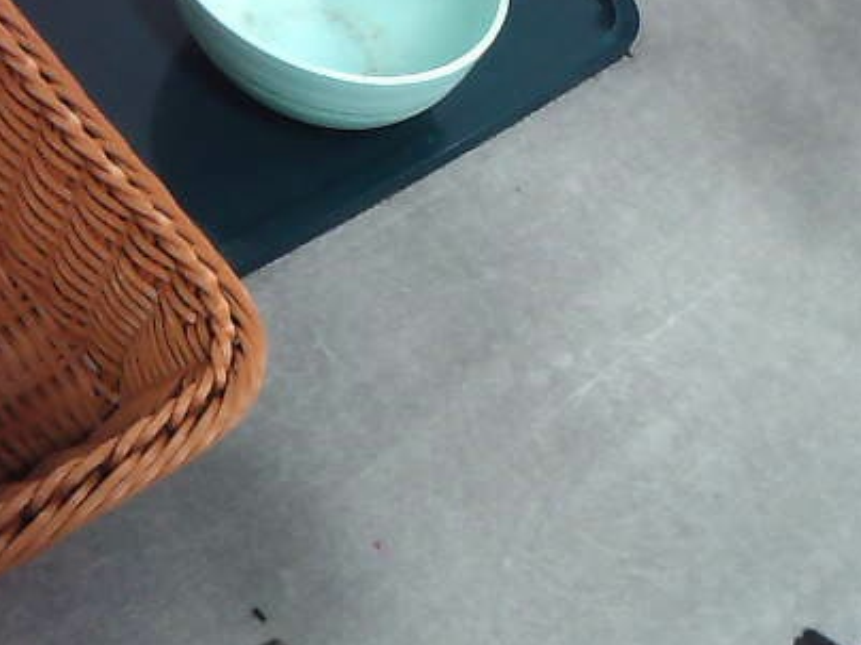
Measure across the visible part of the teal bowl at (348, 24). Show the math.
True span ≈ 10.5 cm
Edges: (188, 24), (501, 24)
Span in pixels = 501 - 188 = 313 px
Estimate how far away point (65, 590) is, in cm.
28.3
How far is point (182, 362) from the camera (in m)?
0.270
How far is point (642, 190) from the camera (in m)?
0.416
